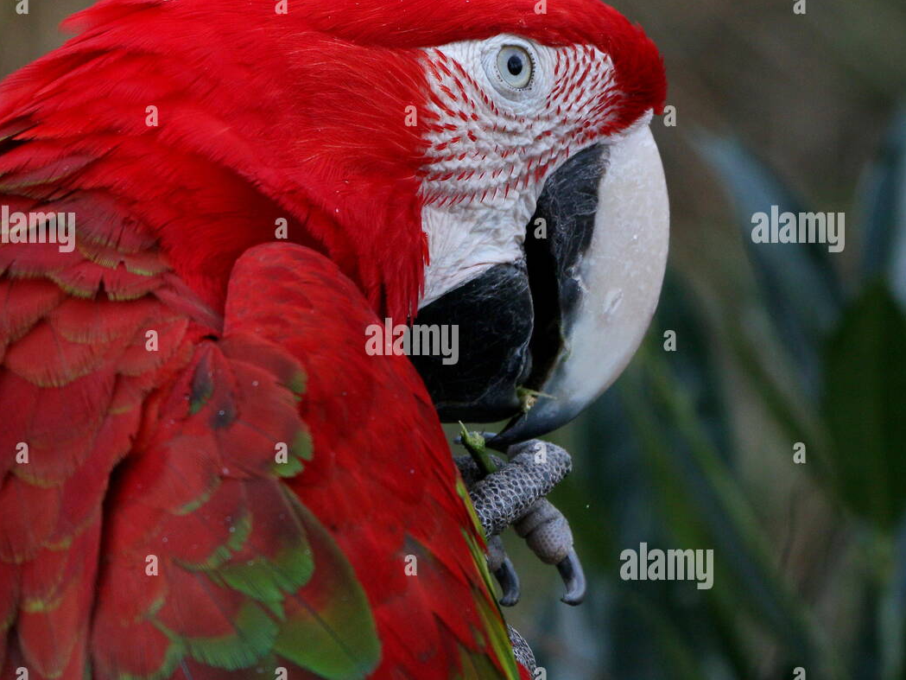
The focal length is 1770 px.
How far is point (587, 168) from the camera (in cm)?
53.9
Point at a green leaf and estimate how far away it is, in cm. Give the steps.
Pixel: (779, 264)
Endpoints: (730, 139), (815, 386)
Span in pixels = sqrt((815 - 730)**2 + (386 - 139)**2) = 261 px
Actual span ~ 10.5 cm
Distance from the camera = focal length * actual span / span in pixels = 1770 * 10.5 / 261 = 71.2 cm
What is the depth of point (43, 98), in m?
0.49
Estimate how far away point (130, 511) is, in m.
0.43
